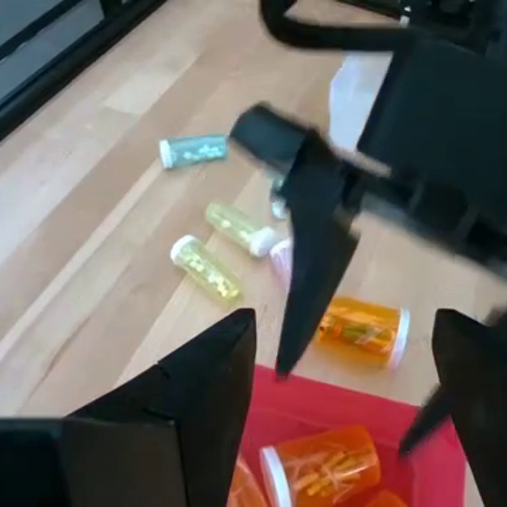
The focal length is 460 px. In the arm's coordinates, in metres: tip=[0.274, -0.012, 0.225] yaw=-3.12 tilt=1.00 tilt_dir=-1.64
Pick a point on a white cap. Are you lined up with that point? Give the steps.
White cap: pixel (400, 338)
Spot straight below the gripper: (273, 489)
Gap right in the picture ≈ 0.087 m
Gap up in the picture ≈ 0.100 m
Picture right, in the arm's axes = (cos(yaw), sin(yaw)) = (cos(-3.12), sin(-3.12)) = (-1.000, -0.022)
Picture up, in the arm's axes = (-sin(yaw), cos(yaw)) = (0.022, -1.000)
Move = gap right × picture right + gap up × picture up = 0.087 × (-1.000, -0.022) + 0.100 × (0.022, -1.000) = (-0.085, -0.102) m
Goal = tip + move = (0.274, -0.012) + (-0.085, -0.102) = (0.189, -0.114) m
Distance to move = √((-0.085)² + (-0.102)²) = 0.133 m
Lined up (within 0.02 m)? 0.133 ≥ 0.02, so no
